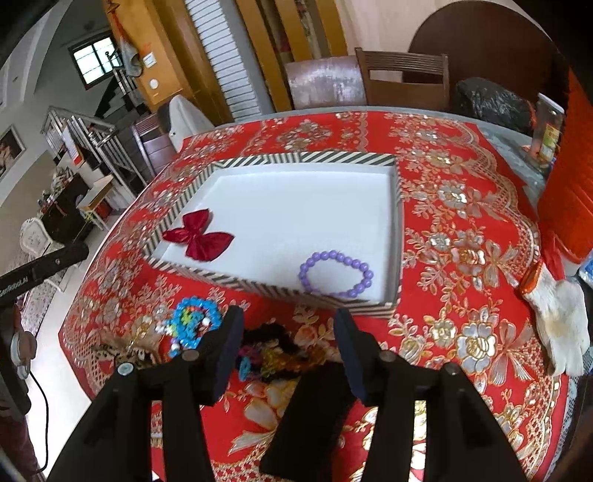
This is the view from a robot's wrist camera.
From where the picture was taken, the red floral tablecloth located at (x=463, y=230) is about 22 cm away.
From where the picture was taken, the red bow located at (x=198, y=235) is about 30 cm away.
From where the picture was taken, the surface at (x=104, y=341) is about 25 cm away.
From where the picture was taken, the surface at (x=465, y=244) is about 21 cm away.
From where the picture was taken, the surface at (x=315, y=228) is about 27 cm away.
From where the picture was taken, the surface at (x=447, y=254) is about 21 cm away.
